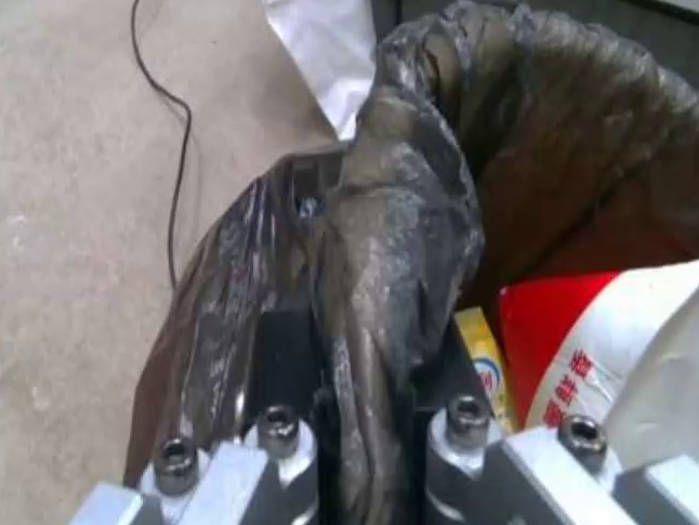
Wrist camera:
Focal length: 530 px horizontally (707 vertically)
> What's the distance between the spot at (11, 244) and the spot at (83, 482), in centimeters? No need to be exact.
34 cm
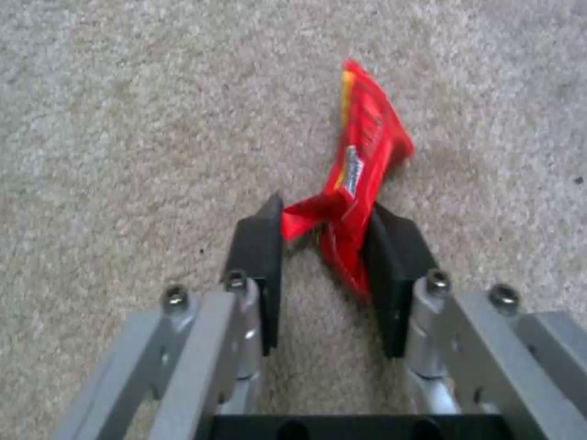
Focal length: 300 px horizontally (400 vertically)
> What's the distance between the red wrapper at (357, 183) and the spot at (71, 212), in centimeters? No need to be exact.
14 cm
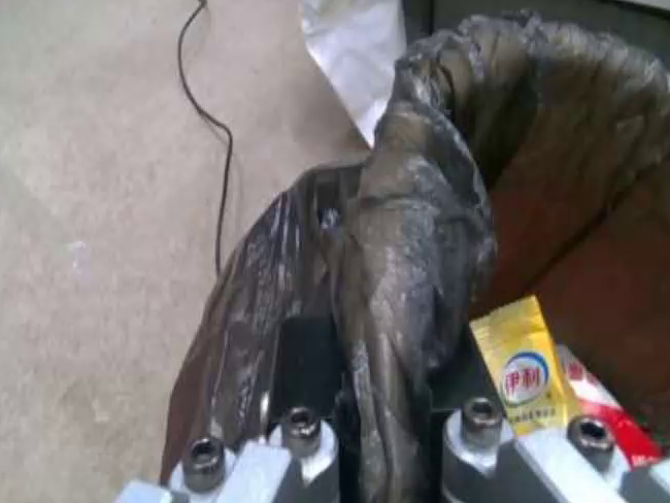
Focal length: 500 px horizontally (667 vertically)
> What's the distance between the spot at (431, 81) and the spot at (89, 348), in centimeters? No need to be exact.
64 cm
